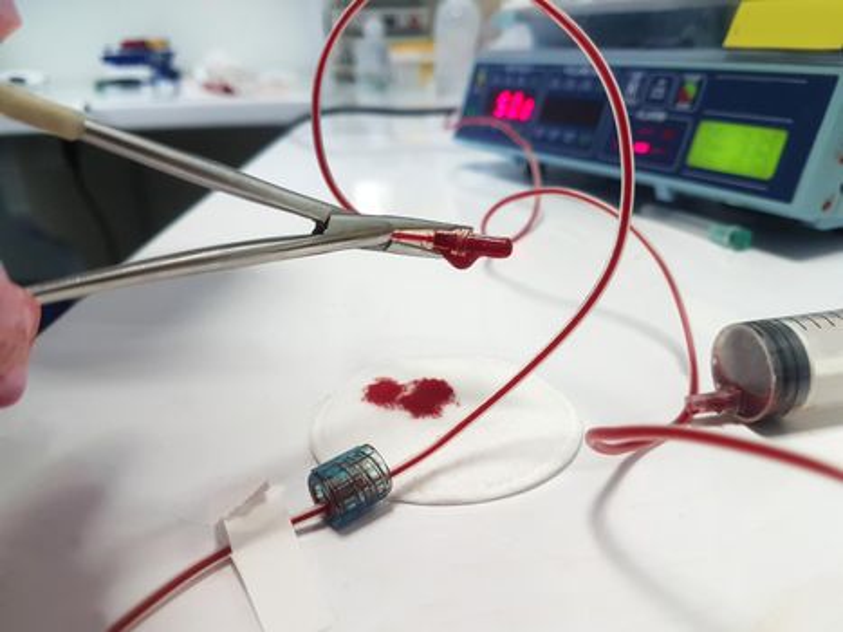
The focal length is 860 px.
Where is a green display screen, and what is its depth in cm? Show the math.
Location: (737, 148)
Endpoints: (692, 147), (782, 150)
Span in the image = √((782 - 692)² + (150 - 147)²) = 90 px
True span ≈ 4.6 cm
Depth = focal length · true span / span in the image = 860 · 4.6 / 90 = 44.0 cm
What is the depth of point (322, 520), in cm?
27.7
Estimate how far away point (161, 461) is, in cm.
29.9
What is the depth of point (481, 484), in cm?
28.8
